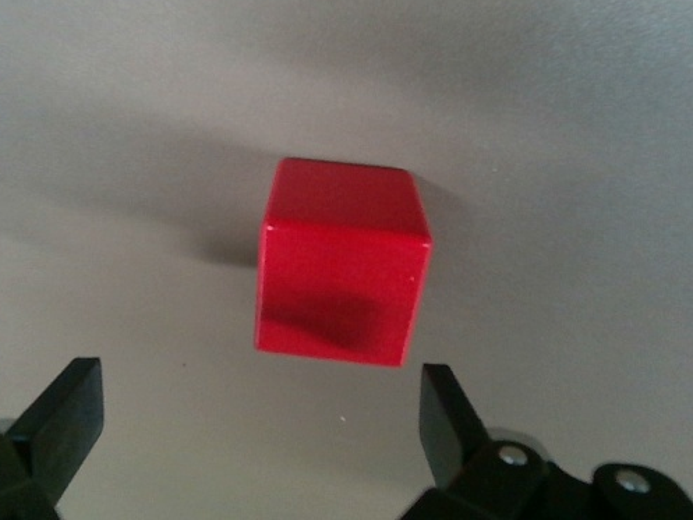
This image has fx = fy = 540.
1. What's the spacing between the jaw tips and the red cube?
1.9 inches
